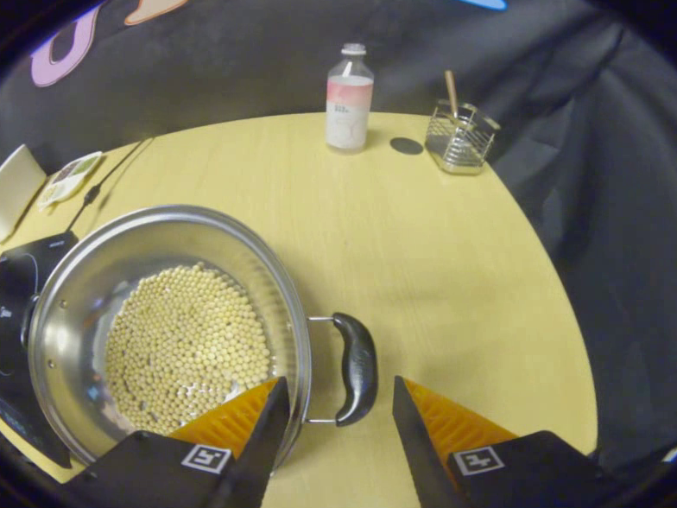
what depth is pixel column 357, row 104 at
Around 32.3 centimeters.

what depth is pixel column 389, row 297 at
Around 25.7 centimeters.

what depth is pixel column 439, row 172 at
Around 39.2 centimeters.

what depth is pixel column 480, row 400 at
Around 19.4 centimeters.

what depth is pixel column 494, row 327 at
Around 24.0 centimeters.

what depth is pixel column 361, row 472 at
Around 15.5 centimeters.

